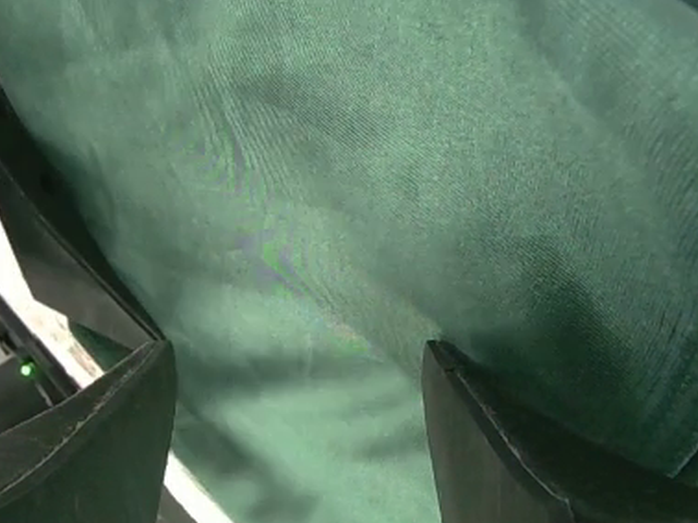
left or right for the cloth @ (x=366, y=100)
right
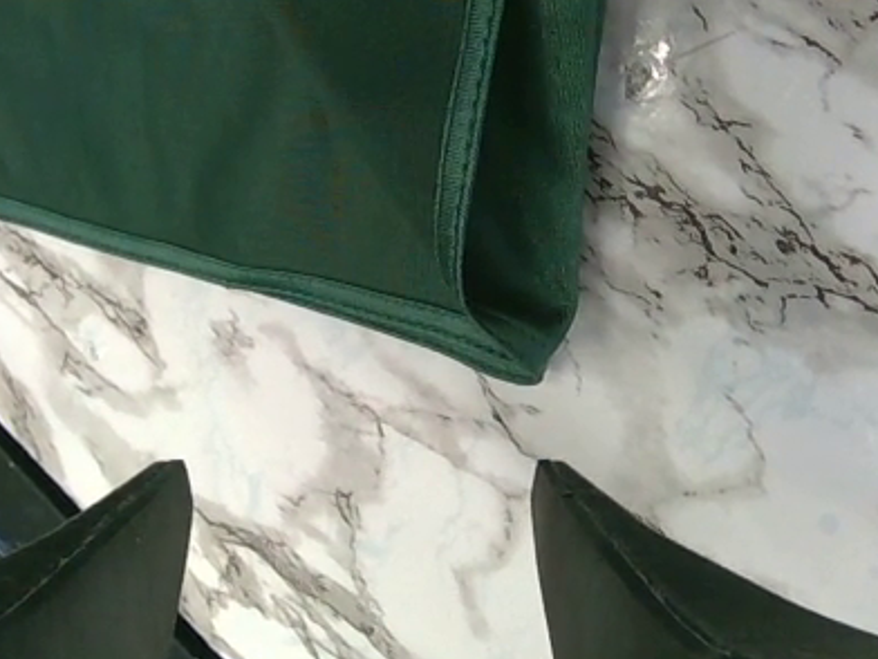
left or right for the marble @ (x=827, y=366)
right
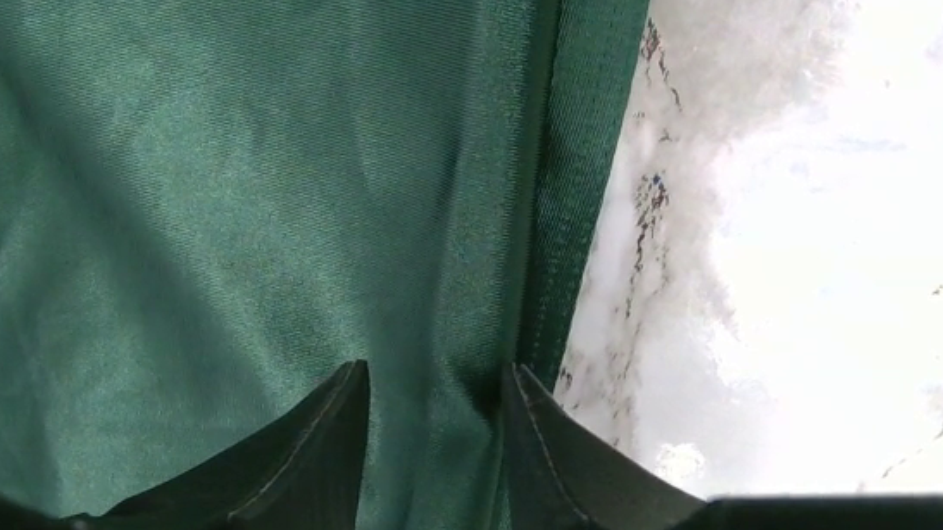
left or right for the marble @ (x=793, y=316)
right
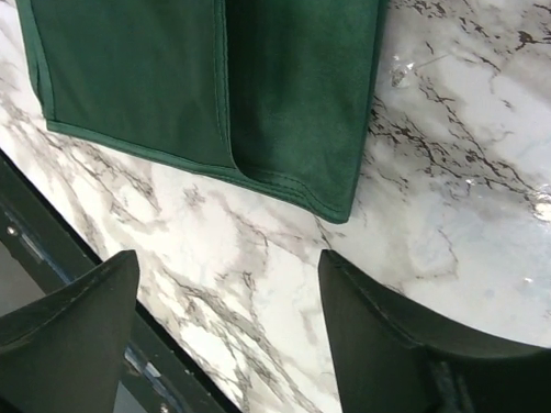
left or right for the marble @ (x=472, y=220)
right
